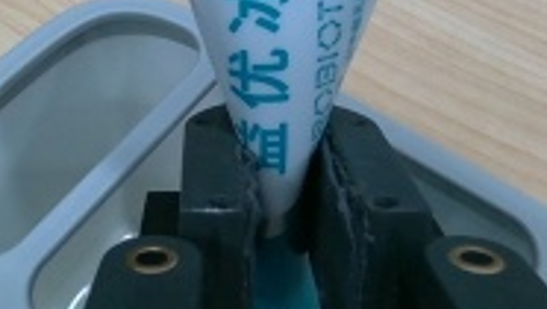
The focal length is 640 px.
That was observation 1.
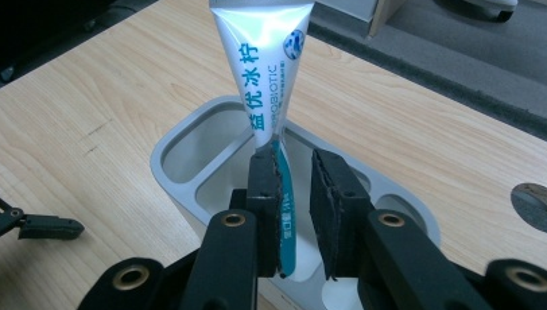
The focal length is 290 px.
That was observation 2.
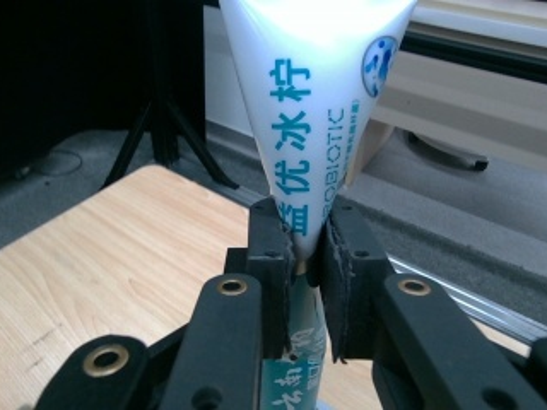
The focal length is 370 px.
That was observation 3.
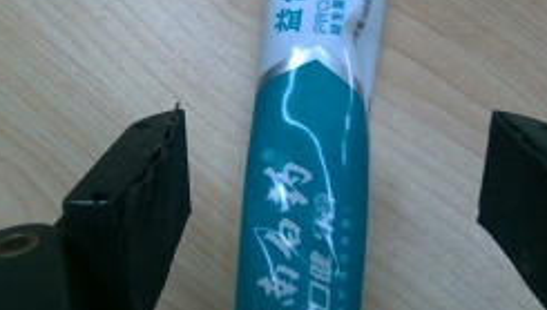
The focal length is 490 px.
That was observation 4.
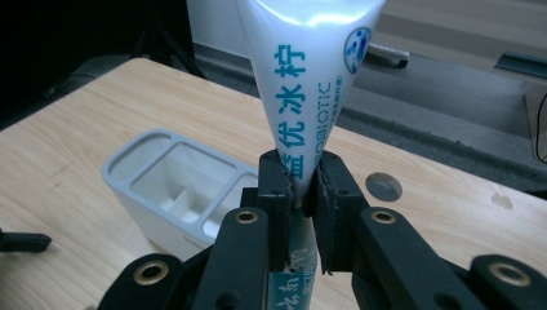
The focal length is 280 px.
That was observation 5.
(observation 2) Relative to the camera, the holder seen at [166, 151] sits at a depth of 0.169 meters.
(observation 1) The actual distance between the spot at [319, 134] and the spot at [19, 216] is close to 0.095 meters.
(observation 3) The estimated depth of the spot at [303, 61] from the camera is 0.063 meters.
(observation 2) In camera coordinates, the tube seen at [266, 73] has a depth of 0.107 meters.
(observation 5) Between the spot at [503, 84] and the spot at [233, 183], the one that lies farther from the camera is the spot at [503, 84].
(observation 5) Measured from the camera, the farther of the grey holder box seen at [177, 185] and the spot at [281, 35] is the grey holder box seen at [177, 185].
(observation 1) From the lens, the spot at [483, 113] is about 0.278 meters away.
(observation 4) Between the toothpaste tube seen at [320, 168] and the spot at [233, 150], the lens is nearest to the toothpaste tube seen at [320, 168].
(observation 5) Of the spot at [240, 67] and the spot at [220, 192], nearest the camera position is the spot at [220, 192].
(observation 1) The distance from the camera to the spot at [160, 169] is 0.129 meters.
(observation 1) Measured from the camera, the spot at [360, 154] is 0.089 meters away.
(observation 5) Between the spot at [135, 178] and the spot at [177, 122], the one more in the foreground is the spot at [135, 178].
